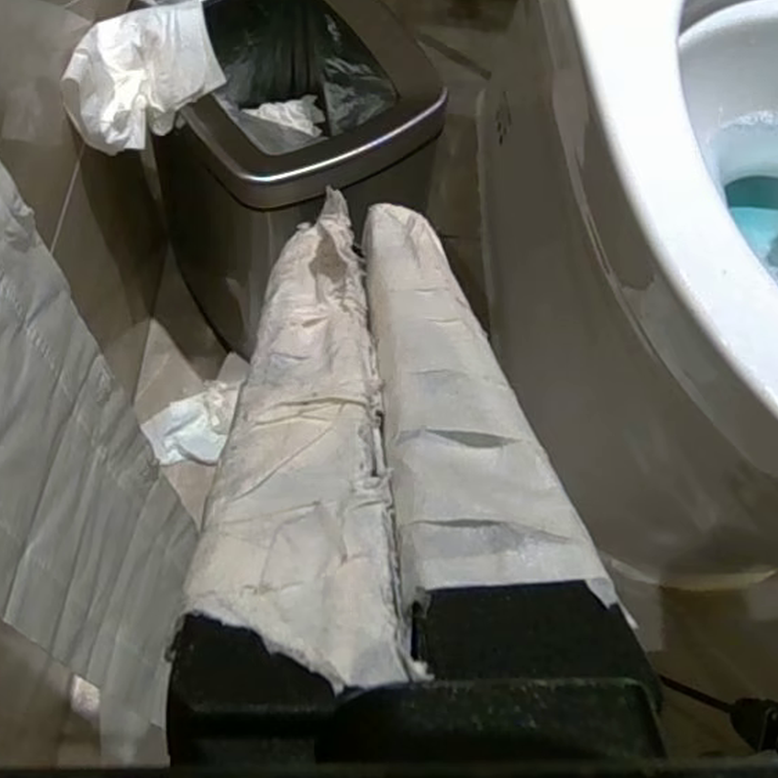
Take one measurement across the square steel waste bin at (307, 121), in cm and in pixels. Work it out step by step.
True size: about 22.5 cm
Edges: (157, 186), (434, 67)
Size in pixels = sqrt((434 - 157)^2 + (186 - 67)^2) = 301 px
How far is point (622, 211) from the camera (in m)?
0.43
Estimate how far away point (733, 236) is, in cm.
41.2
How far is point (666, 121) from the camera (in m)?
0.45
